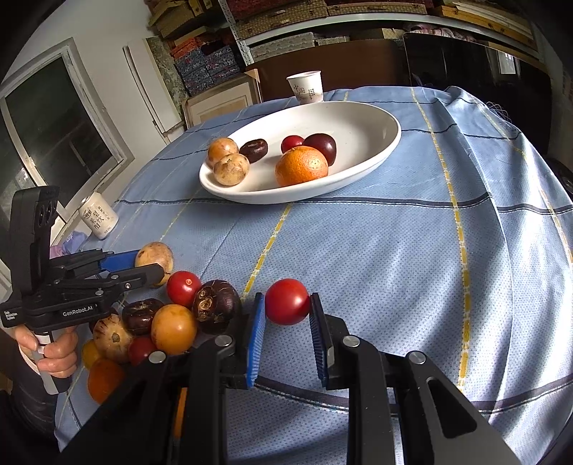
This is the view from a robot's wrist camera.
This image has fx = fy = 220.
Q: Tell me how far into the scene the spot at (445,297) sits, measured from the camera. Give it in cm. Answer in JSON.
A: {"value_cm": 11.4}
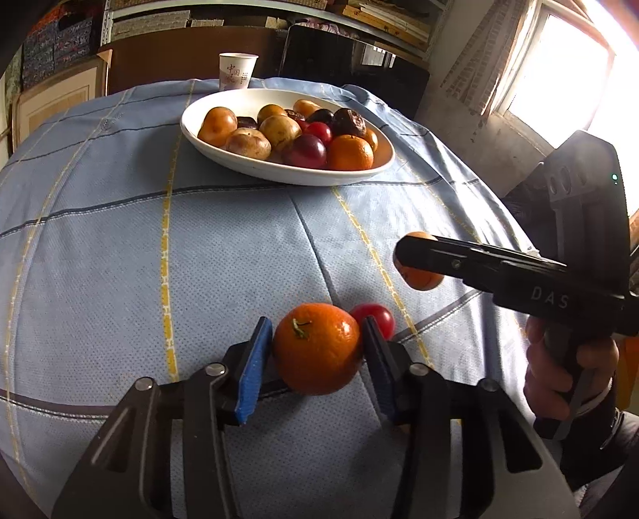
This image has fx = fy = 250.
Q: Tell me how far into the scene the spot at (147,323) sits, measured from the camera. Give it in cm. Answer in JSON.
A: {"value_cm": 11.6}
